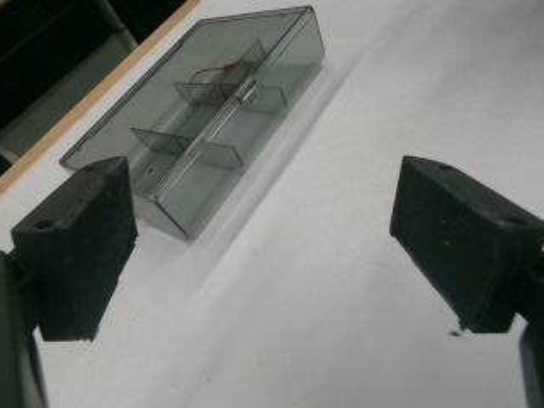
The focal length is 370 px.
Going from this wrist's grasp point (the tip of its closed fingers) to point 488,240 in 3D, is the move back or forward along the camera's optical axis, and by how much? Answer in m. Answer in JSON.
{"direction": "back", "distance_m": 0.034}

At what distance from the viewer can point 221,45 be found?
343 millimetres

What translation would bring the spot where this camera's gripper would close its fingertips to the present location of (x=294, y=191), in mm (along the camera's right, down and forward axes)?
(17, -3, 121)

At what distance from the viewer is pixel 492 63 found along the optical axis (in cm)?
23.7

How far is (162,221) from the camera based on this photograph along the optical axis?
0.23 meters

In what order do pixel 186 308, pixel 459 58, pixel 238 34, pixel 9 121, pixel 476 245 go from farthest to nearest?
pixel 9 121
pixel 238 34
pixel 459 58
pixel 186 308
pixel 476 245

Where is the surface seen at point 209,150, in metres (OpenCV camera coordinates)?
(-0.037, -0.032, 0.217)

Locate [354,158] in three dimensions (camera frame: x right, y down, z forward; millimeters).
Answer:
(50, -27, 228)

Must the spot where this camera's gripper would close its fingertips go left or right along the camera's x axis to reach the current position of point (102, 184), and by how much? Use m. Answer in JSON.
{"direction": "left", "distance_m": 0.038}

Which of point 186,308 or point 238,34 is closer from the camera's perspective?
point 186,308

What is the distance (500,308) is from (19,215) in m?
0.39

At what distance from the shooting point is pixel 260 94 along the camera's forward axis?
0.24 metres

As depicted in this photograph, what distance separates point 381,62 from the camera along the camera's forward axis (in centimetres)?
27.9

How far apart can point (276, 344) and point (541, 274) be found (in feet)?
0.41

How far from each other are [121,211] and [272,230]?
0.13 metres

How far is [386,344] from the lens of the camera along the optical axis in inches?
6.19

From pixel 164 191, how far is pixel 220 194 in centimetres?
4.7

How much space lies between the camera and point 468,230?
0.08 meters

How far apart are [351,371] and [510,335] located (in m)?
0.06

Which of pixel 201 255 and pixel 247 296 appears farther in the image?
pixel 201 255

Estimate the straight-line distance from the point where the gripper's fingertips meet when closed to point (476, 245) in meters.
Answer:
0.06

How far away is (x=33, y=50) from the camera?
1.41 meters

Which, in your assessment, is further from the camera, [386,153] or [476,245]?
[386,153]

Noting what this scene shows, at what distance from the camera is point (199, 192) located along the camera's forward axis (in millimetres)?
221

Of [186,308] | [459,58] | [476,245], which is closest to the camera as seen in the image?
[476,245]

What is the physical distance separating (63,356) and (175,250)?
3.58 inches

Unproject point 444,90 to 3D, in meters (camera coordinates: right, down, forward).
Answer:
(0.107, -0.070, 0.237)
